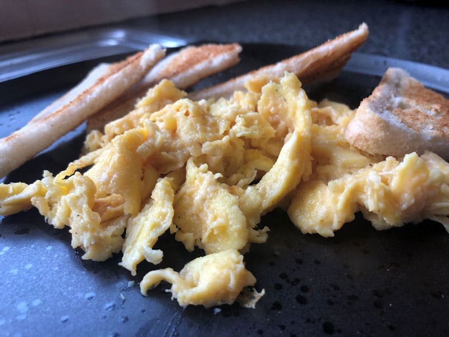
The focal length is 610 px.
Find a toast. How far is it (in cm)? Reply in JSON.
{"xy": [299, 65], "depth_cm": 31.1}
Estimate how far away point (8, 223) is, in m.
0.254
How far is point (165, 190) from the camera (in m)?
0.242
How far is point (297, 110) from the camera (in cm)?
26.0
